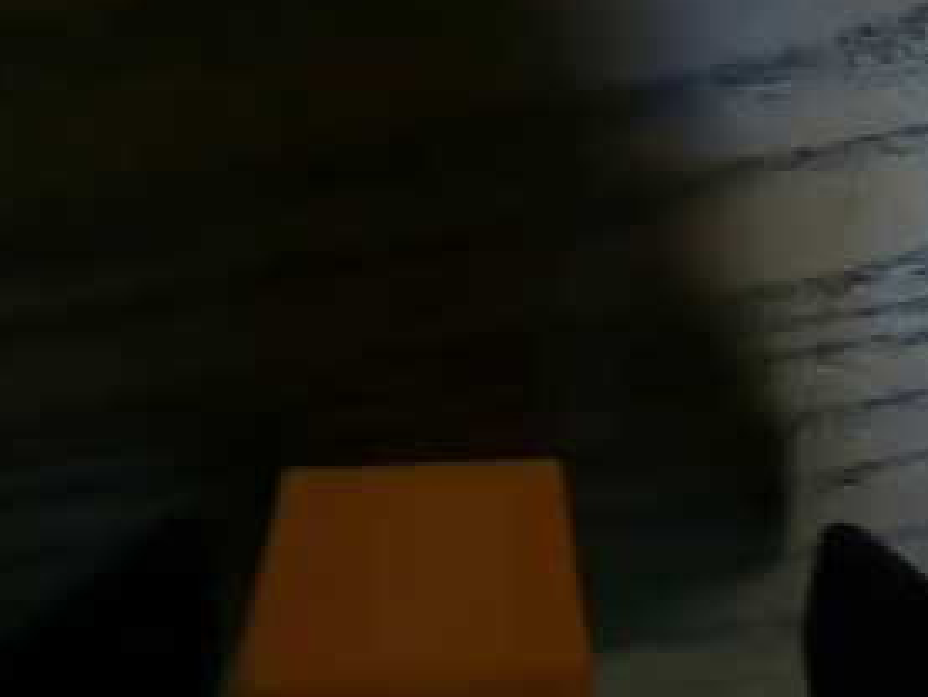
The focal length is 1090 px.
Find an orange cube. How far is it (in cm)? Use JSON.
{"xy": [413, 655], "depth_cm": 7.6}
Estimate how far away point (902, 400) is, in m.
0.100
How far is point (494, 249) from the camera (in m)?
0.093
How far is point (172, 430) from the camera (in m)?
0.098
